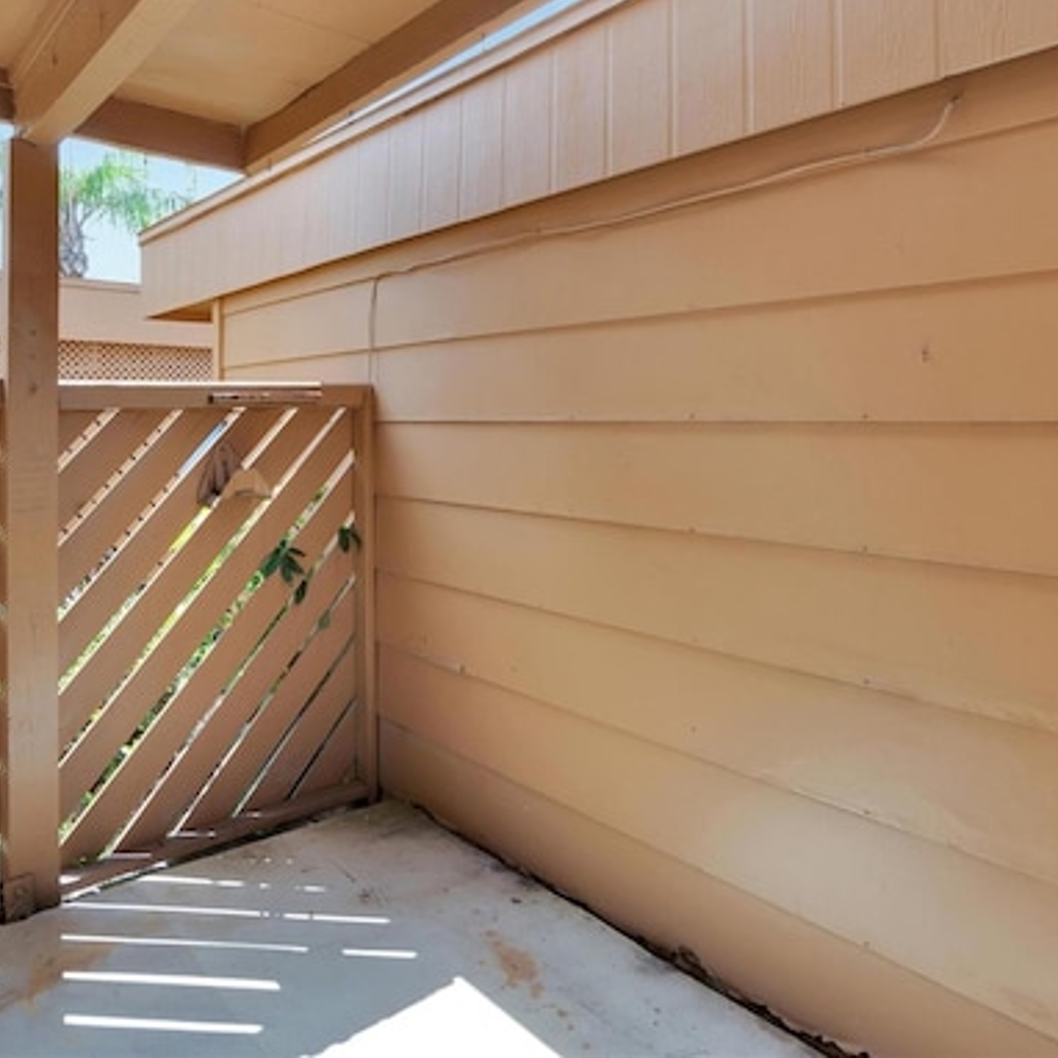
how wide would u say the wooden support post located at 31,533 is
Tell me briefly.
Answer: 0.15 meters or so.
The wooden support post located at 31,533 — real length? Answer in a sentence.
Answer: I make the wooden support post located at 31,533 about 2.27 meters.
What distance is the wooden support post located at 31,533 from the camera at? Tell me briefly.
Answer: 2.93 meters, roughly.
